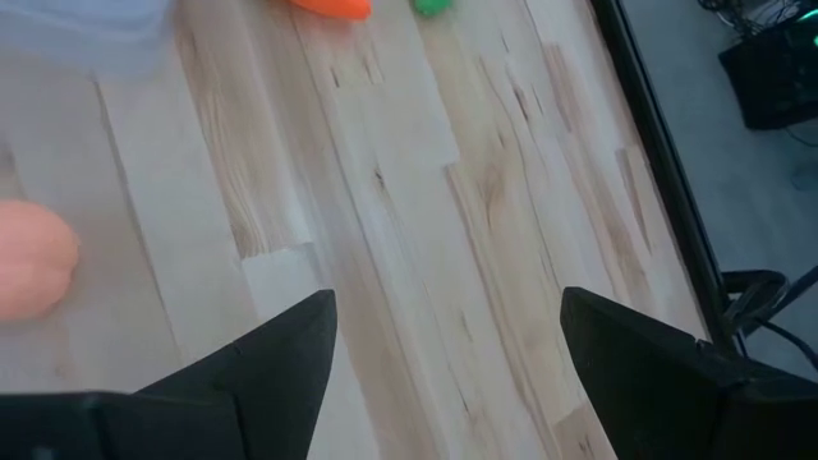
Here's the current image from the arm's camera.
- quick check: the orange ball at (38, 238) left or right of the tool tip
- left
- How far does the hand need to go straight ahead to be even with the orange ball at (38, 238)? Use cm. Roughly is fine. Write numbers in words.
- seven centimetres
